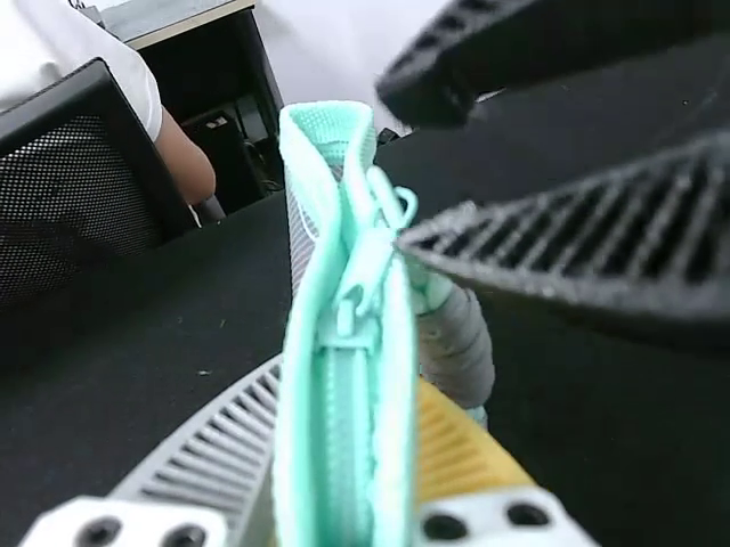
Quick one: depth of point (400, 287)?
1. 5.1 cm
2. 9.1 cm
2
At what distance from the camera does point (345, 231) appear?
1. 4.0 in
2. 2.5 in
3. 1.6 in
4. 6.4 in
1
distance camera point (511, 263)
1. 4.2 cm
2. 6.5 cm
2
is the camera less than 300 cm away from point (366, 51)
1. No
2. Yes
2
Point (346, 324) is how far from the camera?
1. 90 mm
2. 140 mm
1
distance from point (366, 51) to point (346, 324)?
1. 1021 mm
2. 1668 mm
2
